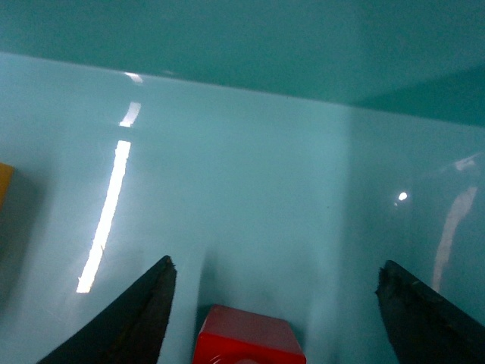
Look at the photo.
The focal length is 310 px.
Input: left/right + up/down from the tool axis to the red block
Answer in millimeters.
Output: left by 12 and down by 14
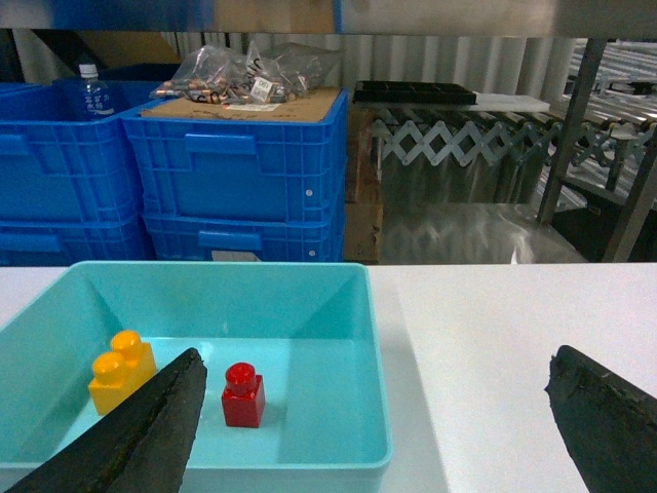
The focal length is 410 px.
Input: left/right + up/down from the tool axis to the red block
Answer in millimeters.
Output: left by 91 and down by 214
